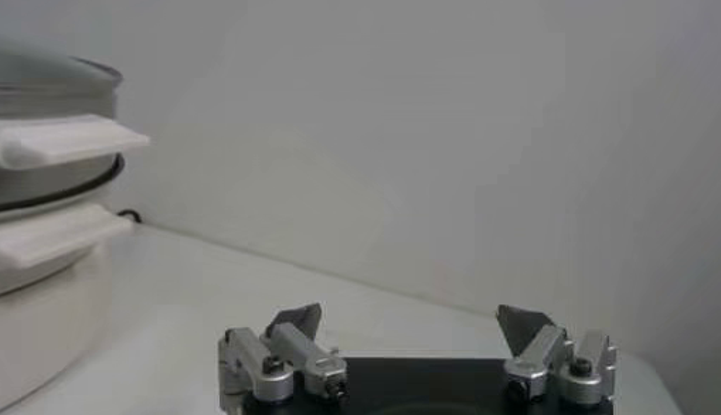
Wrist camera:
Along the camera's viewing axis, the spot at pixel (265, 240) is 61 centimeters out.
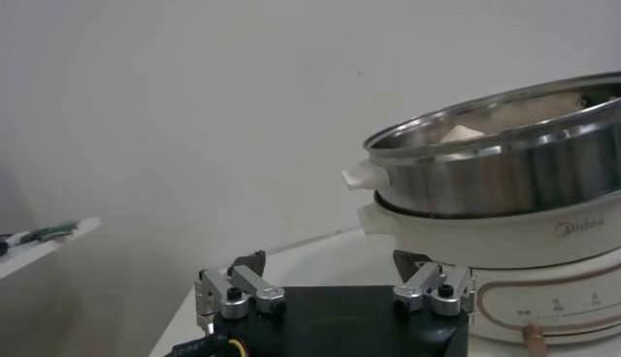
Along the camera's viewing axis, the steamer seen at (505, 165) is 26 centimeters out.
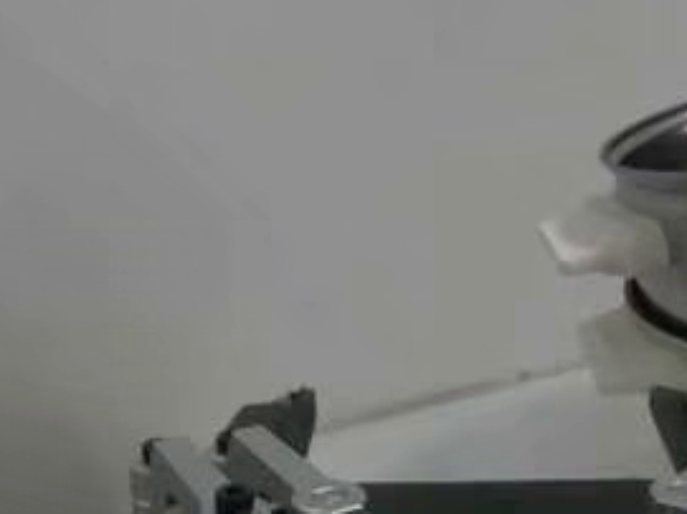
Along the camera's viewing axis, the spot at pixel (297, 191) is 70 centimeters out.
